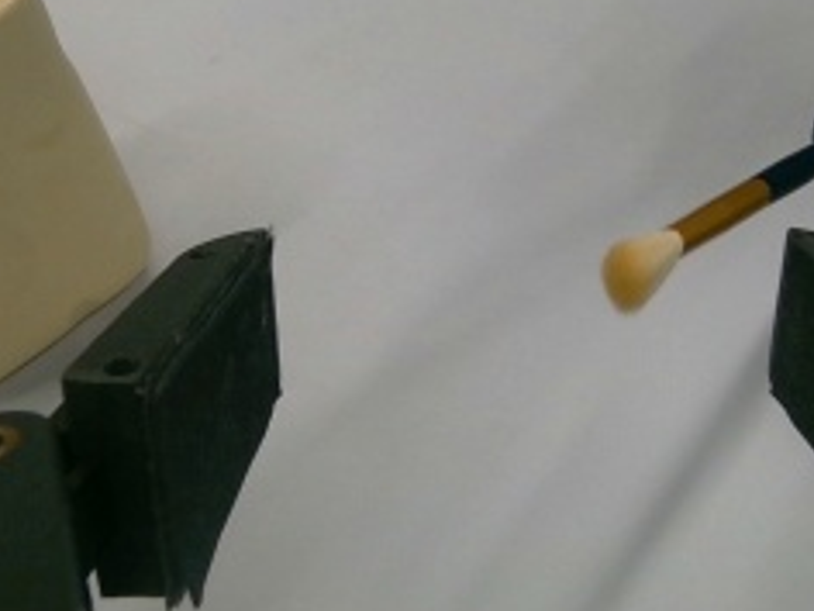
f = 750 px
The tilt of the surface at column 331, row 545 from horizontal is 0 deg.
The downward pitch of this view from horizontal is 56 deg.
